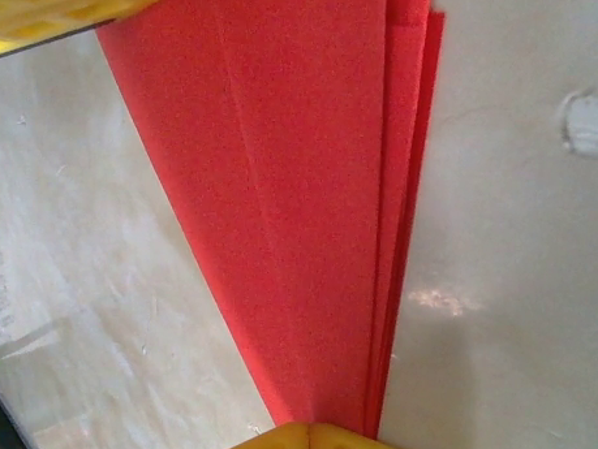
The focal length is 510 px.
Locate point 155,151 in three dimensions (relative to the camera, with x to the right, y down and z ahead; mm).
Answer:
(-32, -16, 116)

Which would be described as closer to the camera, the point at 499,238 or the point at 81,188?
the point at 499,238

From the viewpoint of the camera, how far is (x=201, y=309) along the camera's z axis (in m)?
0.115

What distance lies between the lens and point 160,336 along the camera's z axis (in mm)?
132

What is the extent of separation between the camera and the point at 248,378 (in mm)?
106

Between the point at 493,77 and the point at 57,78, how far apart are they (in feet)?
0.429

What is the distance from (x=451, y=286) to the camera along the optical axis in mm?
67

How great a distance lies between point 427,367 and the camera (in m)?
0.071

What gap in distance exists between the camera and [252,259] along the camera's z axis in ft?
0.316

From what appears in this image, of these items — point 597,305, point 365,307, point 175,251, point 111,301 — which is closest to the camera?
point 597,305

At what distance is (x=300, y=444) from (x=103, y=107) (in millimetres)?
97

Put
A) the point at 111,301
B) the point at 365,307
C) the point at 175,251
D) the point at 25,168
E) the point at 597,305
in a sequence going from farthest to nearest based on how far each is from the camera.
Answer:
the point at 25,168 → the point at 111,301 → the point at 175,251 → the point at 365,307 → the point at 597,305

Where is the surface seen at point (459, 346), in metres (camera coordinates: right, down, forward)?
(0.021, 0.016, 0.067)

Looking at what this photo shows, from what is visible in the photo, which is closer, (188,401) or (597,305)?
(597,305)

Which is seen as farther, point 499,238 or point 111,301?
point 111,301

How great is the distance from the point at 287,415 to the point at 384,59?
6.7 centimetres

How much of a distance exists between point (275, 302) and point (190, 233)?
2.8 cm

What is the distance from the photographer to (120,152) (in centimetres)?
12.9

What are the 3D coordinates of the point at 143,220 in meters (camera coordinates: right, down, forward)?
(-0.038, -0.001, 0.127)

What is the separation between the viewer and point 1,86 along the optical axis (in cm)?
18.8

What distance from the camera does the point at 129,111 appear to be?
120mm

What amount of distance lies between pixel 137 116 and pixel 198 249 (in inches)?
1.35

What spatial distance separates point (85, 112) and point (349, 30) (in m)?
0.095
